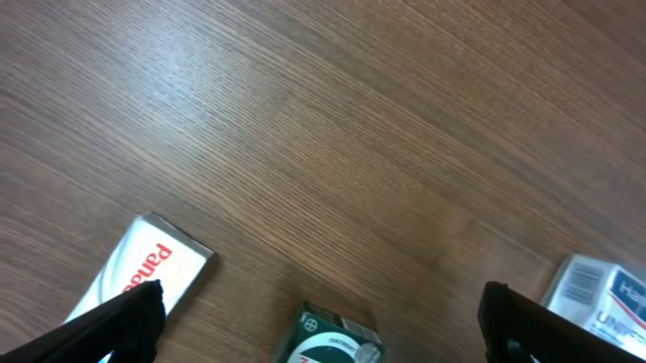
The fingertips will meet the green Zam-Buk box at column 326, row 339 after a gripper-frame move of 0 cm to the right, 11 cm down and 7 cm forward.
